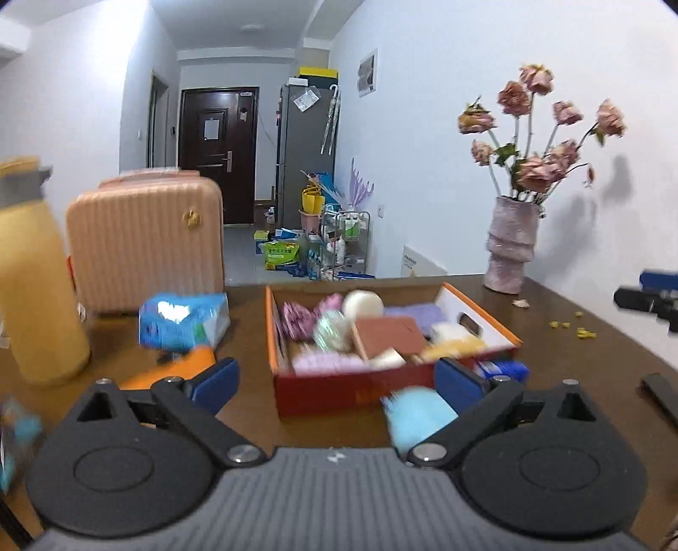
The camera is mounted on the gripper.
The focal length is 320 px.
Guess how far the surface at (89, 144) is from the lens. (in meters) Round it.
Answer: Approx. 1.89 meters
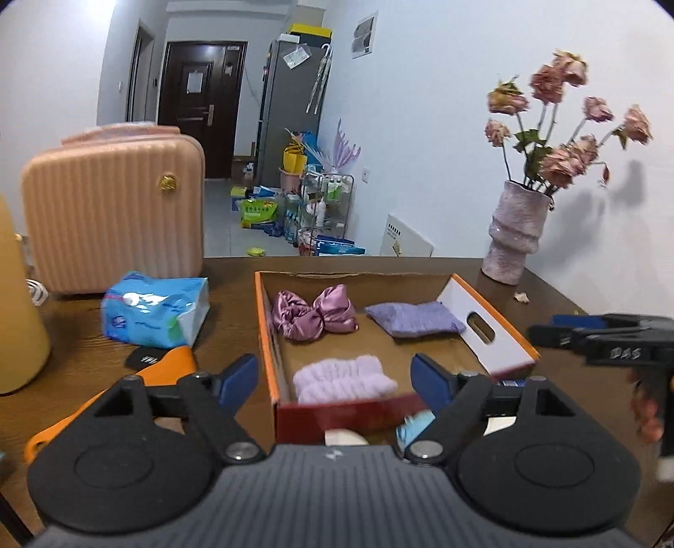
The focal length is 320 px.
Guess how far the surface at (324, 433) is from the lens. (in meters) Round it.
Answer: Approx. 0.27 meters
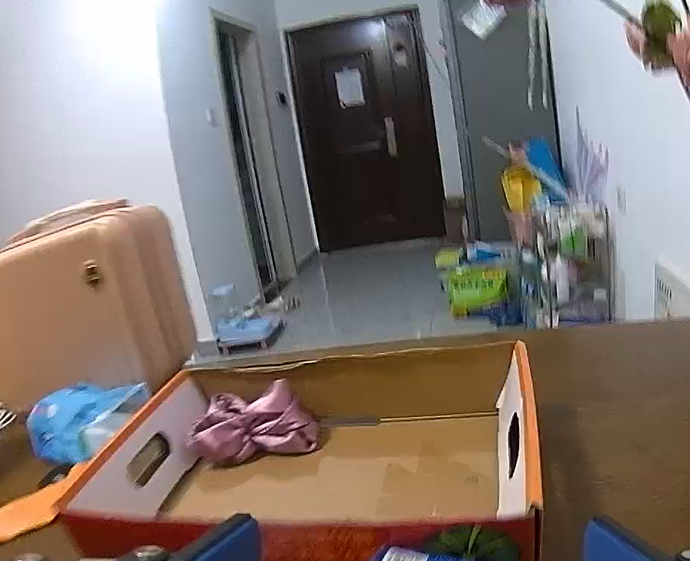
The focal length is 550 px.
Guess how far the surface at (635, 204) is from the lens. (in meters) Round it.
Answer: Approx. 1.58 meters
